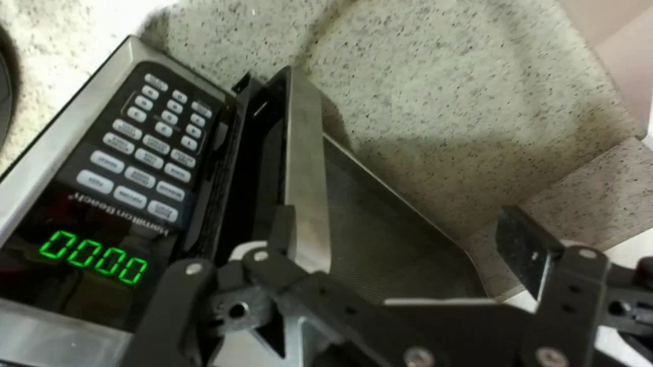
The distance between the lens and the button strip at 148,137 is 239 millimeters.
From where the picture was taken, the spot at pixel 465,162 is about 441 millimeters away.
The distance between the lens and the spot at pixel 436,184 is 462 millimeters.
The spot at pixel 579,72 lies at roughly 371 millimeters from the camera.
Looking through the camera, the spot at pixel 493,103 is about 389 millimeters away.
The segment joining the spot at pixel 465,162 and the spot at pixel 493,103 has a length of 79 millimeters.
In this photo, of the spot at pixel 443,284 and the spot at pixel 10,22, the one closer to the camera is the spot at pixel 10,22.
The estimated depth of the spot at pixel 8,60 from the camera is 330 millimeters.
